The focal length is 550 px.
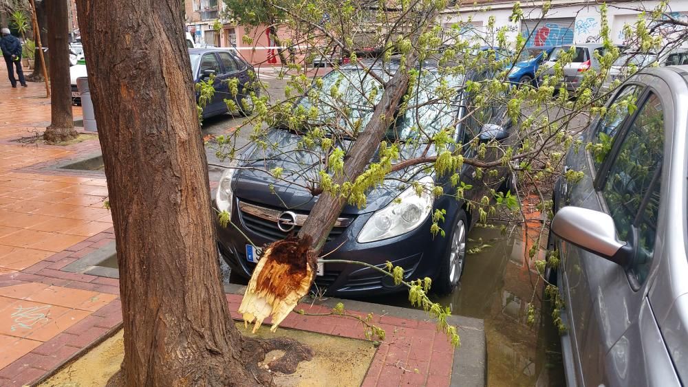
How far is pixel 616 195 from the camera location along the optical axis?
9.27ft

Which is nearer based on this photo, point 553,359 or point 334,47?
point 553,359

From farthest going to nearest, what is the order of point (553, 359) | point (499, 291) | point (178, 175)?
point (499, 291), point (553, 359), point (178, 175)

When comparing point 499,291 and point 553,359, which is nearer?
point 553,359

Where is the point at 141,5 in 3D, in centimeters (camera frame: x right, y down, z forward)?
(-81, -76, 219)

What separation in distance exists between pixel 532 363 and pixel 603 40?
2.25 metres

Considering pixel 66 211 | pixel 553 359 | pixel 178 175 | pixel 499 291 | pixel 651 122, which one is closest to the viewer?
pixel 178 175

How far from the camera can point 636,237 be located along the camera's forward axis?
223 centimetres

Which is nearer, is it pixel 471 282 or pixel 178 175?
pixel 178 175

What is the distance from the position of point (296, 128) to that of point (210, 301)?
75.0 inches

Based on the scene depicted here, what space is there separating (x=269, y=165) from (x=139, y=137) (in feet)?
7.11

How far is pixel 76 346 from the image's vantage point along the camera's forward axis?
333cm

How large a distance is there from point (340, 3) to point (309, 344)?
271cm

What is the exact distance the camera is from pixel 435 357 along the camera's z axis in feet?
10.4

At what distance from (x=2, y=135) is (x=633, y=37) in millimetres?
11224

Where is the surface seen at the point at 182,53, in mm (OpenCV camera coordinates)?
(-694, -604, 2350)

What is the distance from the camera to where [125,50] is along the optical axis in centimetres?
218

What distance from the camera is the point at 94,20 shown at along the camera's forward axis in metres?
2.20

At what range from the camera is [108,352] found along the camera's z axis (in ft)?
10.7

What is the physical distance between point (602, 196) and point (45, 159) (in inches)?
333

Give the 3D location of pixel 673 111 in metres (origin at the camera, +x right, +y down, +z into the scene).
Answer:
(1.47, -0.37, 2.43)

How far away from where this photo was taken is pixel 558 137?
3.66 m

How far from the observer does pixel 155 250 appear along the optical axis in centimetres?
235
